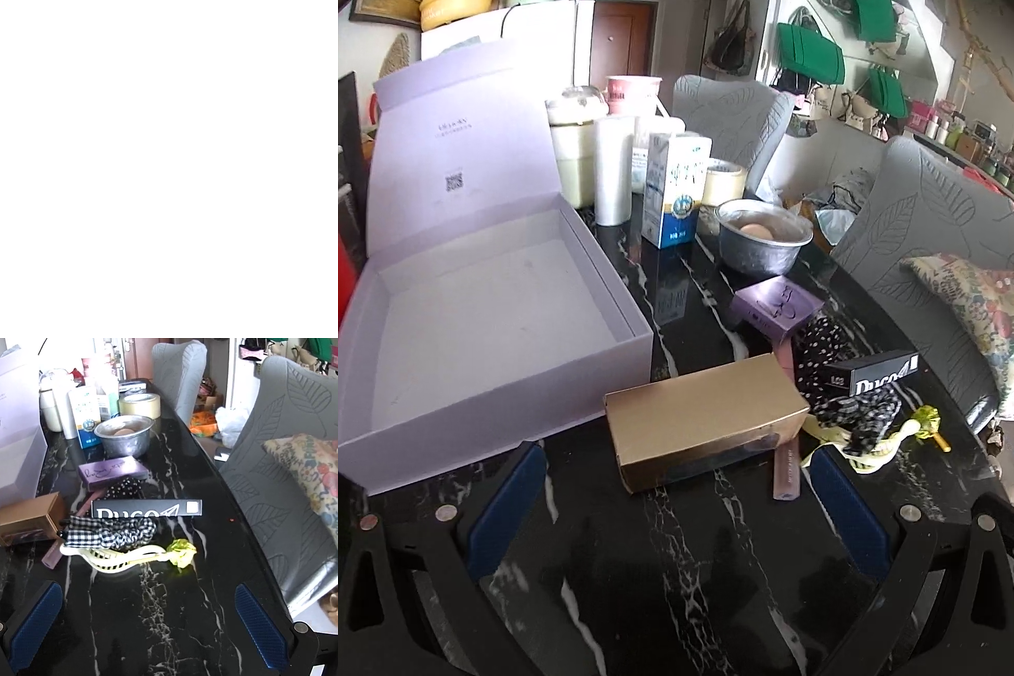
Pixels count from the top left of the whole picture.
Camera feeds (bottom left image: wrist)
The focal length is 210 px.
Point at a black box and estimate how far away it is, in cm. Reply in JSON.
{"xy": [146, 509], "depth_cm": 21.9}
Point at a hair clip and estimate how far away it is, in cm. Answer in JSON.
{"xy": [116, 557], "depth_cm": 20.0}
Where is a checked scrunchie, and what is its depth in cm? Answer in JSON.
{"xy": [116, 535], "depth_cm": 20.2}
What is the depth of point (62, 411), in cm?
38.2
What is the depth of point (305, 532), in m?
0.28
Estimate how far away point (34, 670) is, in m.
0.14
